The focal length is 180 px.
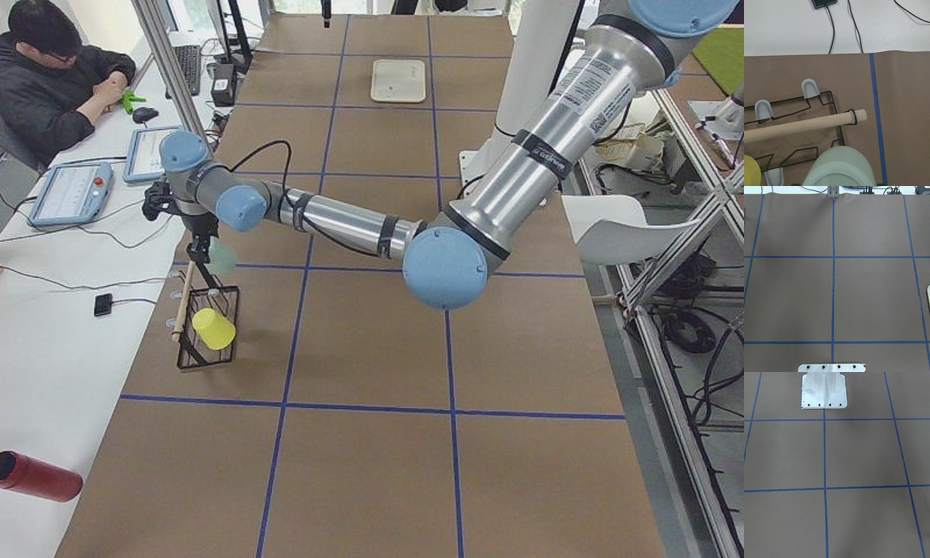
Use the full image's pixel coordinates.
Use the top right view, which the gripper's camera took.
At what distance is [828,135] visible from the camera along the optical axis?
376mm

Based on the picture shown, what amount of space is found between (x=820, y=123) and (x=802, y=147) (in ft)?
0.612

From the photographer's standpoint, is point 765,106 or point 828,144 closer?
point 765,106

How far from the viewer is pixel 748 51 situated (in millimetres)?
486

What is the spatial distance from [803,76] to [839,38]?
0.200 m

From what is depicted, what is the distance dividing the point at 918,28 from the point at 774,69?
0.456 metres

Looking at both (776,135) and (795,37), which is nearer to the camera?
(776,135)

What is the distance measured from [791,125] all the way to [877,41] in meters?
0.428

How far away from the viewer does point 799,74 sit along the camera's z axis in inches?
15.59

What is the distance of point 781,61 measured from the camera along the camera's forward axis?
1.298 ft

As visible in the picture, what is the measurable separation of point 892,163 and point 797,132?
0.874ft

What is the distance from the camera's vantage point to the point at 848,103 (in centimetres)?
39.8

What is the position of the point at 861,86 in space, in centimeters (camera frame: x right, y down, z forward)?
(5.4, -1.5, 40.9)

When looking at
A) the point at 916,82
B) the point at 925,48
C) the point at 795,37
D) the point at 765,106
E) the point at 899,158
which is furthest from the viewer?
the point at 925,48

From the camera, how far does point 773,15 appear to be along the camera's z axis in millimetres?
518

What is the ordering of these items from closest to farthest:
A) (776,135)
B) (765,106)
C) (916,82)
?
(776,135)
(765,106)
(916,82)

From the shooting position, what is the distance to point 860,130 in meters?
0.390

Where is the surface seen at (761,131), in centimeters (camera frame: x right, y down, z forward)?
(-8.4, 4.3, 19.5)

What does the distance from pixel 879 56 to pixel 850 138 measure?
7.84 inches

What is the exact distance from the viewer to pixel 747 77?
0.379m

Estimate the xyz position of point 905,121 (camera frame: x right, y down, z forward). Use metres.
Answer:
(0.151, 0.062, 0.407)

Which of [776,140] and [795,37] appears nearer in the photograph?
[776,140]

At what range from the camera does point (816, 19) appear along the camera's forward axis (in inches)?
20.98
